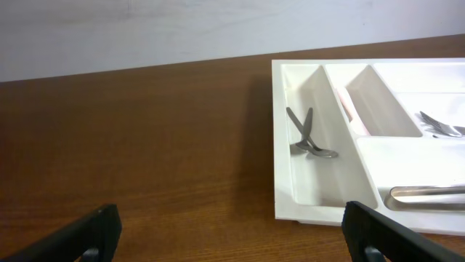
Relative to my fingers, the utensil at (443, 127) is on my right.
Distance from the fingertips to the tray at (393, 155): 26.8 centimetres.
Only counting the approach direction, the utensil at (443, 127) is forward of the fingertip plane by 24.3 centimetres.
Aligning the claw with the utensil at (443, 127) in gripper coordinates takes 31.1 centimetres to the right and 7.5 centimetres down.
